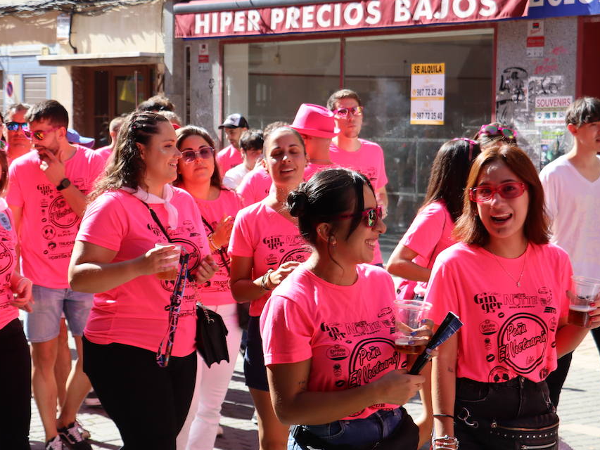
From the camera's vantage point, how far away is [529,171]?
12.3 feet

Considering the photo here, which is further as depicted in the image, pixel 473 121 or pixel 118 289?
pixel 473 121

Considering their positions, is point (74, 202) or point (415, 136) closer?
point (74, 202)

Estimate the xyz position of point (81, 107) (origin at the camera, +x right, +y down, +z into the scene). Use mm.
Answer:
(-3818, -2058, 19105)

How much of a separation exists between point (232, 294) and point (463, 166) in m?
1.24

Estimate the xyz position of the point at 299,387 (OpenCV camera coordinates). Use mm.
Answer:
(-2, 497, 3358)

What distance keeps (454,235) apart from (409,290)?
1.85 metres

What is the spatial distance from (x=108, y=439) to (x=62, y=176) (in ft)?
5.73

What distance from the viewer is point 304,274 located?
349 centimetres

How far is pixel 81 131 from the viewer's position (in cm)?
1925

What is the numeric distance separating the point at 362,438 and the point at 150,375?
1306 millimetres

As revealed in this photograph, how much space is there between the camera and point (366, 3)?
46.4 ft

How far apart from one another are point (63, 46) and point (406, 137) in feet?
24.8

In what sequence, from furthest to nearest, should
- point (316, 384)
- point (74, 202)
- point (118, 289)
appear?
point (74, 202) → point (118, 289) → point (316, 384)

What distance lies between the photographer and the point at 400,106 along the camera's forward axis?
14457 mm

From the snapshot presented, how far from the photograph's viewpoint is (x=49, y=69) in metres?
19.4

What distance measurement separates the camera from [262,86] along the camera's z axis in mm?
16569

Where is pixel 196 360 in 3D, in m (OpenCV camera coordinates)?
(-0.44, 0.58, 4.67)

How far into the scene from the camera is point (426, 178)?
13828 millimetres

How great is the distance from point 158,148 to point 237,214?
2.41 ft

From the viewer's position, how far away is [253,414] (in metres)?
7.76

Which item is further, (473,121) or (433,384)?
(473,121)

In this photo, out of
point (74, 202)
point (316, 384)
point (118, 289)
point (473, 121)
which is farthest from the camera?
point (473, 121)
